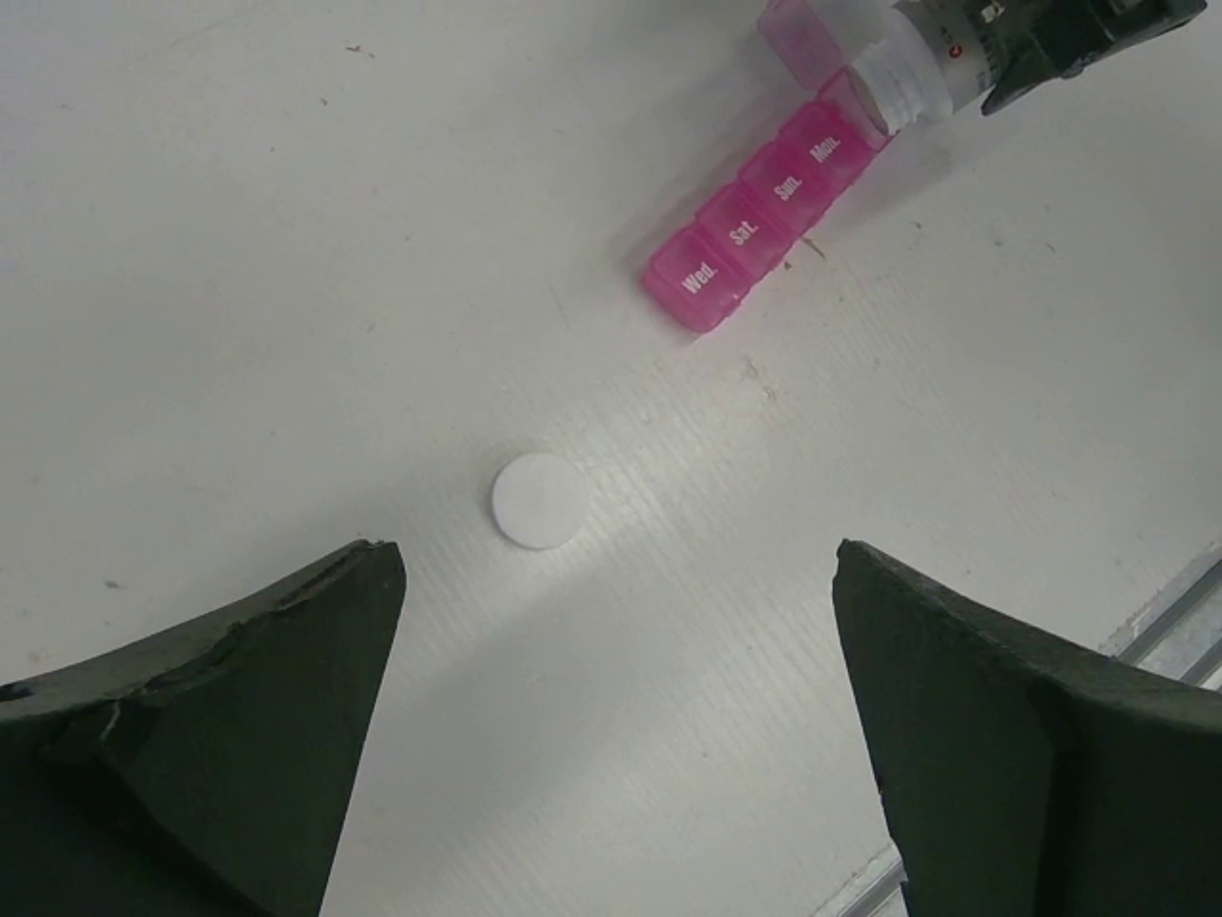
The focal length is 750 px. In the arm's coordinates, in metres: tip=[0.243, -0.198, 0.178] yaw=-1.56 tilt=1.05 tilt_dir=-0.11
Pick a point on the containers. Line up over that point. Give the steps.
Containers: at (755, 214)
Going straight down, the gripper lands at: (537, 570)
Gap right in the image ≈ 0.086 m
Gap up in the image ≈ 0.149 m
Image right, in the arm's axes = (cos(yaw), sin(yaw)) = (cos(-1.56), sin(-1.56)) = (0.011, -1.000)
Image up, in the arm's axes = (-sin(yaw), cos(yaw)) = (1.000, 0.011)
Move = gap right * image right + gap up * image up = 0.086 * (0.011, -1.000) + 0.149 * (1.000, 0.011) = (0.150, -0.084) m
Goal = tip + move = (0.243, -0.198) + (0.150, -0.084) = (0.393, -0.282) m
Distance to move = sqrt(0.150^2 + (-0.084)^2) = 0.172 m
Lined up already (within 0.02 m)? 0.172 >= 0.02, so no
